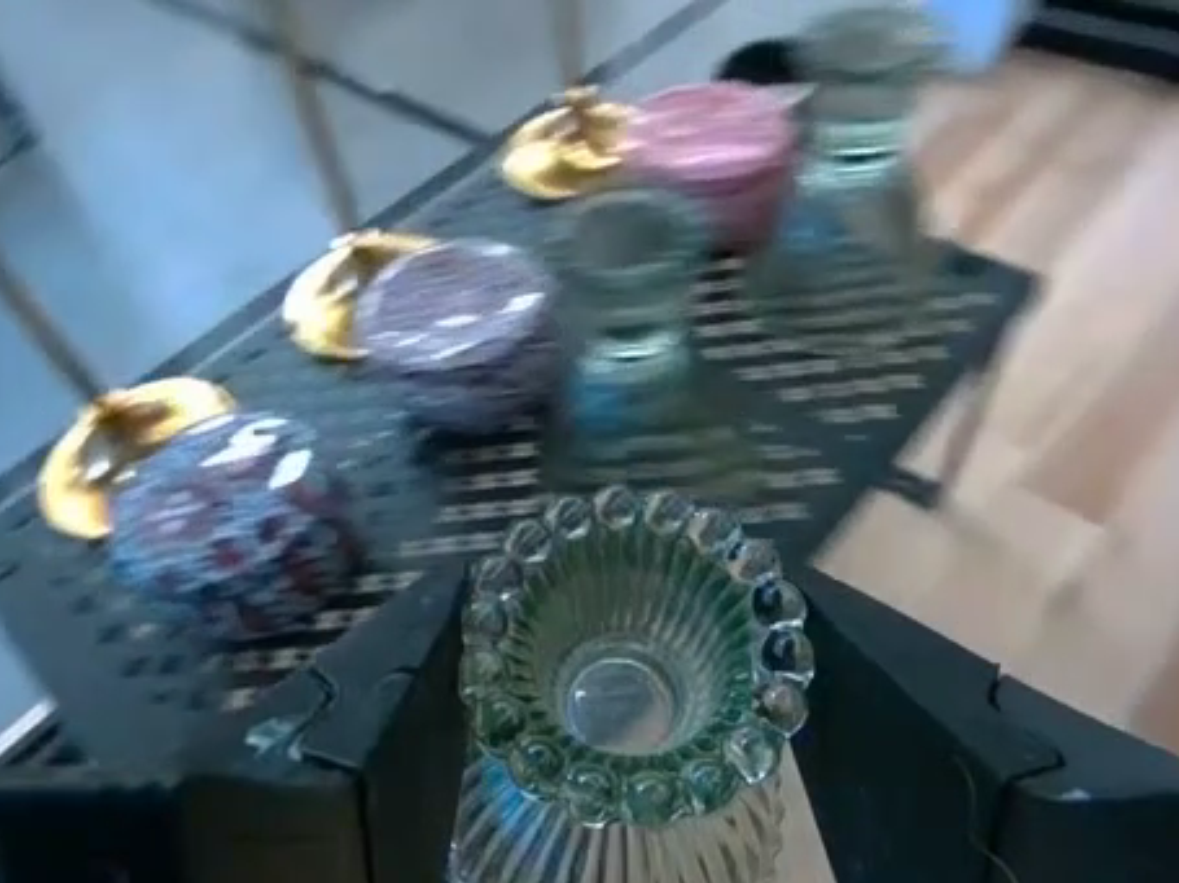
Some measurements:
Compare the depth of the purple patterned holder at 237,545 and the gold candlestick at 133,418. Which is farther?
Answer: the gold candlestick
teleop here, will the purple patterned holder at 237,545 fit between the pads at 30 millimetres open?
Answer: no
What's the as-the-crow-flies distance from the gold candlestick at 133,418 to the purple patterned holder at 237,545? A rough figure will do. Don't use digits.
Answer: one hundred millimetres
